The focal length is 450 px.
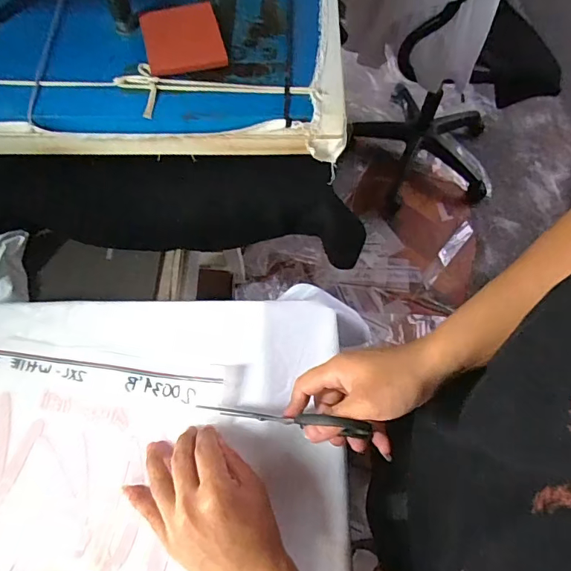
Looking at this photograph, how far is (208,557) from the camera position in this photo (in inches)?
12.97

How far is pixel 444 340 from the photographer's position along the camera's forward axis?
1.199ft

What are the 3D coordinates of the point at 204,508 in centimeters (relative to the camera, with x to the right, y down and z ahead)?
(-6.0, 16.5, 32.9)

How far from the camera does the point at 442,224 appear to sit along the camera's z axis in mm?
1563

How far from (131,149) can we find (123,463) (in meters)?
0.309

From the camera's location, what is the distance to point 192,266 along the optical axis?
62.6 centimetres

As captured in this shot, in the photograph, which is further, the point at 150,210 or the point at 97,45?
the point at 150,210

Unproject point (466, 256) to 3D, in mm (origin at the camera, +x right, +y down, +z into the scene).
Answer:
(598, -93, 1475)

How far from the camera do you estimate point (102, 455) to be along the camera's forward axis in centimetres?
41.6

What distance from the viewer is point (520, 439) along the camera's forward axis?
0.265 meters

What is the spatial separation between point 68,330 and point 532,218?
1536 millimetres

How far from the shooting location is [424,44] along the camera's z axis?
3.401 ft

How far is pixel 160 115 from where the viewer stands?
0.450 metres

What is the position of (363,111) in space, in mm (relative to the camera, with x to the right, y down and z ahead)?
(267, -592, 1563)

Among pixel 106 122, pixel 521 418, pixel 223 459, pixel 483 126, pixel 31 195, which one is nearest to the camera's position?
pixel 521 418

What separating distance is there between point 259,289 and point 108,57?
830 mm

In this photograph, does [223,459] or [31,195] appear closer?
[223,459]

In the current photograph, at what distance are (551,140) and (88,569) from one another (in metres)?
1.954

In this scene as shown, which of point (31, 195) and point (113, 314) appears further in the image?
point (31, 195)

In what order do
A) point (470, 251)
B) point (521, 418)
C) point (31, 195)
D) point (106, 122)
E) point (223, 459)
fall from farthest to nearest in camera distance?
1. point (470, 251)
2. point (31, 195)
3. point (106, 122)
4. point (223, 459)
5. point (521, 418)

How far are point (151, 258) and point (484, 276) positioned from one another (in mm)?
1162

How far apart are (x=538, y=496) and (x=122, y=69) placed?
511mm

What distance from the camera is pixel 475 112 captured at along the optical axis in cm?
165.4
